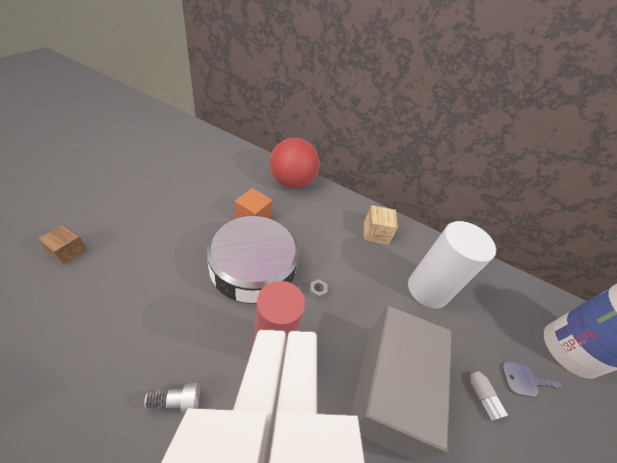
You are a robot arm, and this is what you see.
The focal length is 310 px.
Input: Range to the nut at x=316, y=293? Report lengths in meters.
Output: 0.297 m
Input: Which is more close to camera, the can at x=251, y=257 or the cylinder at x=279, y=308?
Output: The cylinder
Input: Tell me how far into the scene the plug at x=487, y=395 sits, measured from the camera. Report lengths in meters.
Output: 0.256 m
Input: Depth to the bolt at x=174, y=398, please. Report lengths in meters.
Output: 0.216 m
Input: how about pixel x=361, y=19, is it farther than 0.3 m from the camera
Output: Yes
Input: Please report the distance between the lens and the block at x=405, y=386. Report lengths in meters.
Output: 0.213 m
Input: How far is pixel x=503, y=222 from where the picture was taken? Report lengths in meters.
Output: 0.709 m
